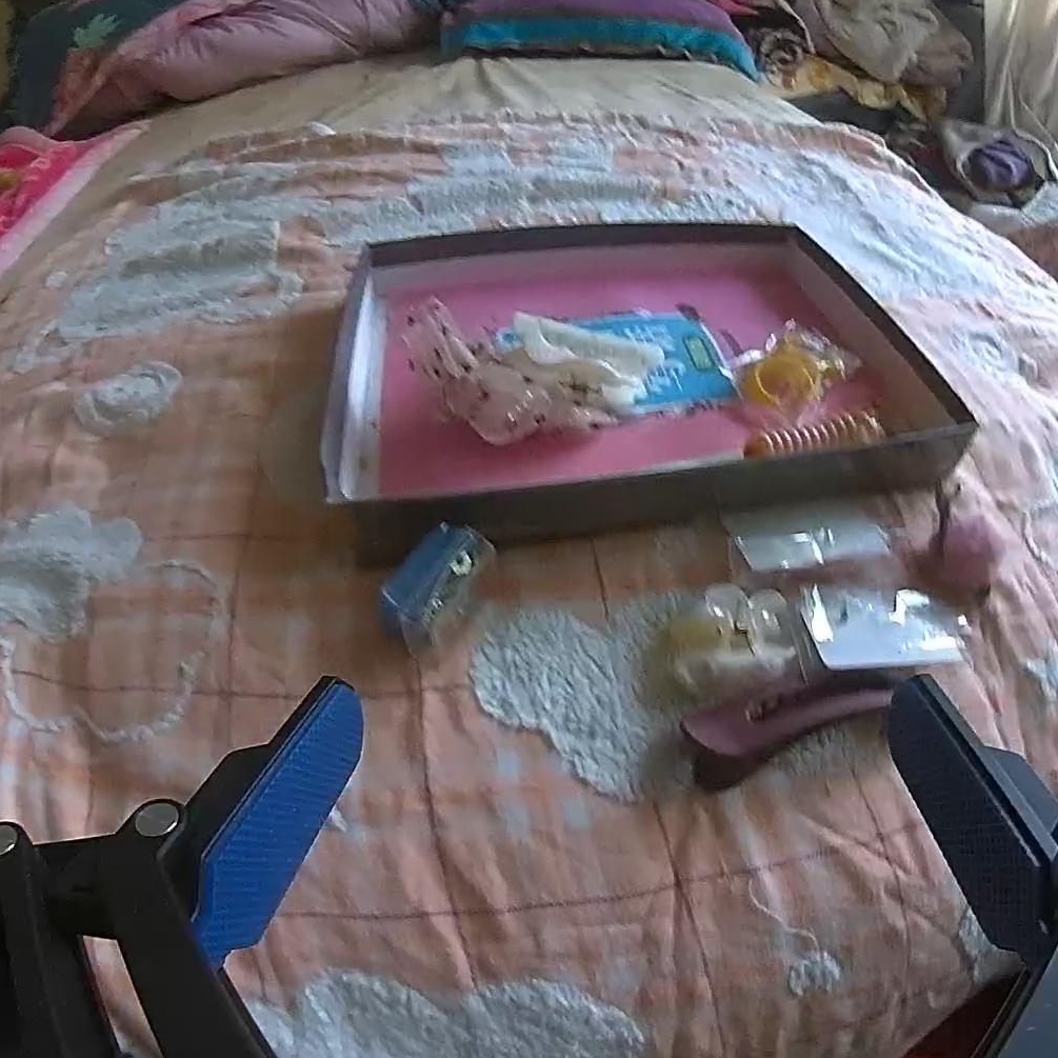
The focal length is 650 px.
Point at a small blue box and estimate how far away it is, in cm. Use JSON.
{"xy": [434, 587], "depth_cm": 21.6}
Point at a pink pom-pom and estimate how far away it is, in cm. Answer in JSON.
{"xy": [971, 543], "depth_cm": 25.9}
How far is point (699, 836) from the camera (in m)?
0.200
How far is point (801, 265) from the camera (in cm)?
42.6
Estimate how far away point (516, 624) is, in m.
0.242
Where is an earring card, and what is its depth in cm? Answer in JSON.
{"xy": [886, 633], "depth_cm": 24.4}
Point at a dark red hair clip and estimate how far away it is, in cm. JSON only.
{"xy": [781, 727], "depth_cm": 20.7}
